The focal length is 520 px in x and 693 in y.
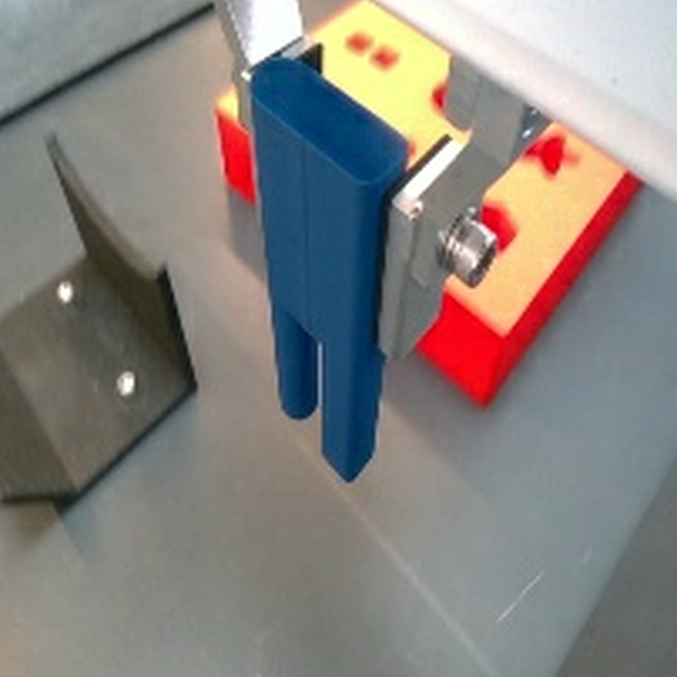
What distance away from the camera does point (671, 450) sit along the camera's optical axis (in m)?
0.285

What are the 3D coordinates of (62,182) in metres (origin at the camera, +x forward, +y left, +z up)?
(0.307, 0.165, 0.070)

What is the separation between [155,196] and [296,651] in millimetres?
270

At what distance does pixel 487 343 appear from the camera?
0.270 meters

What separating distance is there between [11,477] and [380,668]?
18.4 cm

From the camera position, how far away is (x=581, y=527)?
10.35 inches

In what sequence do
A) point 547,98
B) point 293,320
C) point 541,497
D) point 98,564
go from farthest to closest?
point 541,497 → point 98,564 → point 293,320 → point 547,98

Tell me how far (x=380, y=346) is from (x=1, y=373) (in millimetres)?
259

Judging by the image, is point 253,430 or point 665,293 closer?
point 253,430

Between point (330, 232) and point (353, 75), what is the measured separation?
28.7cm

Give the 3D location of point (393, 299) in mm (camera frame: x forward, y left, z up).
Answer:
(119, -12, 6)

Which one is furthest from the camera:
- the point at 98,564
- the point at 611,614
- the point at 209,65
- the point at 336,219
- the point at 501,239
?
the point at 209,65

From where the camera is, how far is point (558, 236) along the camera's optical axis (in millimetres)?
294

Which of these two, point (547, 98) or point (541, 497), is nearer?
point (547, 98)

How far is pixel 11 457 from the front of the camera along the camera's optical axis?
24.9cm

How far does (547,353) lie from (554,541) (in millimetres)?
92

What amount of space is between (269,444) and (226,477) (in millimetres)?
27

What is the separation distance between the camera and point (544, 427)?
0.292 meters

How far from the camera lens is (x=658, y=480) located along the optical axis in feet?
0.908

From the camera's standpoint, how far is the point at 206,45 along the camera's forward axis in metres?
0.496

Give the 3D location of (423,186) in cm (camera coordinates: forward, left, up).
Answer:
(10.3, -1.6, 2.2)

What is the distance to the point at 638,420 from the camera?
29.5 cm

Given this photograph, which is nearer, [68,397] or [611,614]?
[611,614]
